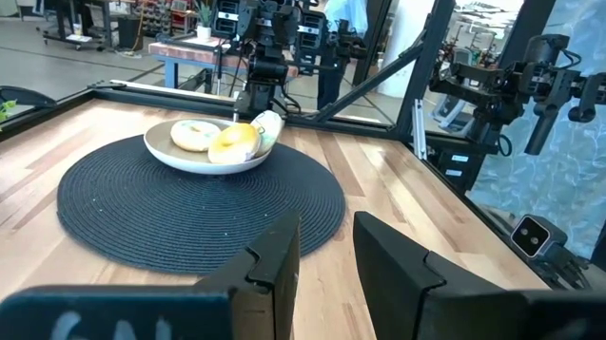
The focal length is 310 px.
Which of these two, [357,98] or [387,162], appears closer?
[387,162]

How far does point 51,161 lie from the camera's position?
0.45m

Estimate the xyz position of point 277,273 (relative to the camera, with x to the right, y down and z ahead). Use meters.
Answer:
(-0.005, 0.021, 0.062)

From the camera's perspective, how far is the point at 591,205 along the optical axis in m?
2.08

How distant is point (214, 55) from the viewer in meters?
1.91

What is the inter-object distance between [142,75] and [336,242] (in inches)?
175.80

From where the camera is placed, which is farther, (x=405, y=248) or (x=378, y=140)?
(x=378, y=140)

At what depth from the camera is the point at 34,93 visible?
56.4 cm

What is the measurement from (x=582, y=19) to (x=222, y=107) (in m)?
2.36

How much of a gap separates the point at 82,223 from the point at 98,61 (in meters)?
5.07

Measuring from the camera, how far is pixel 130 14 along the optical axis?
456.9cm

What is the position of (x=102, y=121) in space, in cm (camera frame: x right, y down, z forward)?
(-40.6, -9.9, 62.0)

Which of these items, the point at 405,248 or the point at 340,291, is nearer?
the point at 405,248

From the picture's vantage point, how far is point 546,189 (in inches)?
95.05

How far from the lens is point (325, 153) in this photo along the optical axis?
2.212 feet

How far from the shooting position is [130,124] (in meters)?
0.63

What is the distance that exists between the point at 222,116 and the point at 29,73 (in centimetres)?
393.1
